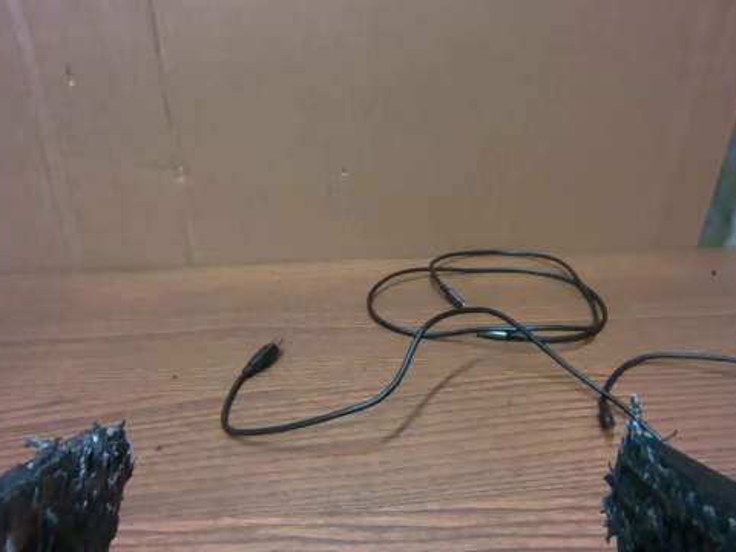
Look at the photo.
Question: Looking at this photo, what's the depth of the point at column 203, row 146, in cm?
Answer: Somewhere near 57.4 cm.

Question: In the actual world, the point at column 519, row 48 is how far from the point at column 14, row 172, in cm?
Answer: I get 59.2 cm.

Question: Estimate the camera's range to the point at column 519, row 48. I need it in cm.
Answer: I'd say 54.6 cm.

